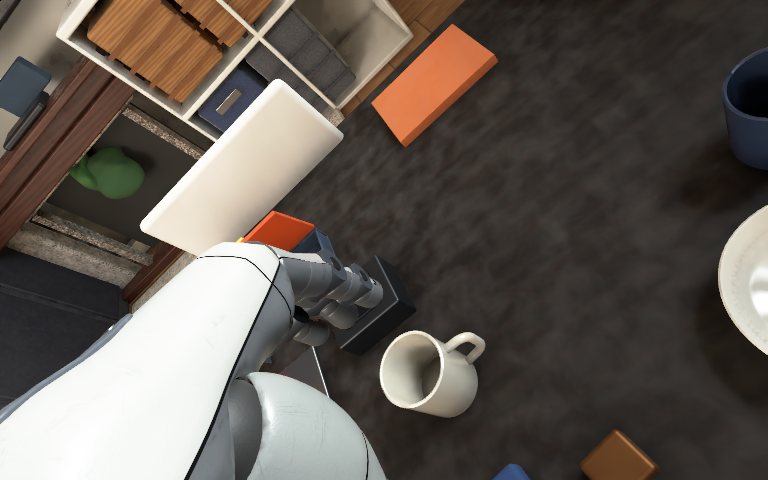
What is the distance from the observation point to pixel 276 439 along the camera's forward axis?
9.0 centimetres

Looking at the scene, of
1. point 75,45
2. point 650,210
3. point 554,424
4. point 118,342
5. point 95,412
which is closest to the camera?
point 95,412

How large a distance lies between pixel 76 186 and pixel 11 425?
3017 millimetres

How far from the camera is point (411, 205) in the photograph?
794 millimetres

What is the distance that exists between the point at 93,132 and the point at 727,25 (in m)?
2.425

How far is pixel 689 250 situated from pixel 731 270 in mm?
66

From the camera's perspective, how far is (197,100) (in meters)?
2.171

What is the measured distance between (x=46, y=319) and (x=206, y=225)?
2.039 m

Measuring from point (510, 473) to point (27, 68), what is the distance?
8.379ft

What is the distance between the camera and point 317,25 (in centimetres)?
260.6

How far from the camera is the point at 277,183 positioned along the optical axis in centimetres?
101.4

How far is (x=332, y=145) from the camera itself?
1.000m

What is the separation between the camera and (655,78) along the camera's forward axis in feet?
2.041

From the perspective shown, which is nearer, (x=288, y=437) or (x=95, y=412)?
(x=95, y=412)

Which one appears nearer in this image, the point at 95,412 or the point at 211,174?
the point at 95,412

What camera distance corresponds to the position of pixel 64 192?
8.439 feet

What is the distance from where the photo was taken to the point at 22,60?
81.84 inches

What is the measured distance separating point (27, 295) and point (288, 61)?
1.860m

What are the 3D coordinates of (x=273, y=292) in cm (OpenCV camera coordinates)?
(-2.9, 1.4, 12.3)

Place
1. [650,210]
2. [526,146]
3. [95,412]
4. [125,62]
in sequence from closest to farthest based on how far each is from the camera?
1. [95,412]
2. [650,210]
3. [526,146]
4. [125,62]

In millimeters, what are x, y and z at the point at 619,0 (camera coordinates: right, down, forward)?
(361, -368, 713)

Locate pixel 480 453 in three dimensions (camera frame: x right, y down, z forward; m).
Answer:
(0.115, 0.254, 0.554)

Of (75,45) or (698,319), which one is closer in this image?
(698,319)
